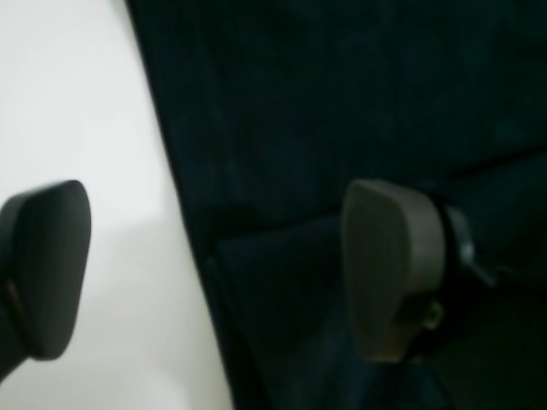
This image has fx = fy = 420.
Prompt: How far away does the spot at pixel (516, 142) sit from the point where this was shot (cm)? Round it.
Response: Somewhere near 15 cm.

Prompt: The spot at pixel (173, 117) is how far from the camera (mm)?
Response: 146 mm.

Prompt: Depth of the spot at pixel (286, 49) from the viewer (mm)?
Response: Its depth is about 146 mm.

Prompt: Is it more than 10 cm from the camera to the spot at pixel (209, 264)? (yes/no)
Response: yes

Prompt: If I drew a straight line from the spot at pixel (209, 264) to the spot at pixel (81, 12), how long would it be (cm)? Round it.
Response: I get 10 cm.

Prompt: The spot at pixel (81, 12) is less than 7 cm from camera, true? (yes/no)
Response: no

